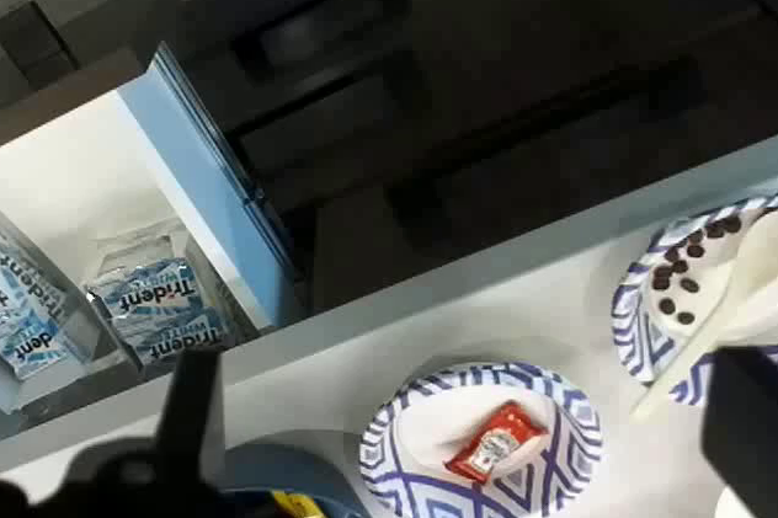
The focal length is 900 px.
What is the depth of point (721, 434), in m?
0.155
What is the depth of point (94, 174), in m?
0.664
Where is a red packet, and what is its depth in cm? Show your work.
Location: (496, 443)
Endpoints: (462, 475), (528, 416)
Size in the image = sqrt((528 - 462)**2 + (475 - 416)**2) = 89 px
True size ~ 6.1 cm
Depth = focal length * true size / size in the image = 900 * 6.1 / 89 = 61.7 cm
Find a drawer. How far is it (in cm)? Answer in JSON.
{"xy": [196, 139], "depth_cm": 63.0}
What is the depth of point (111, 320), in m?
0.680
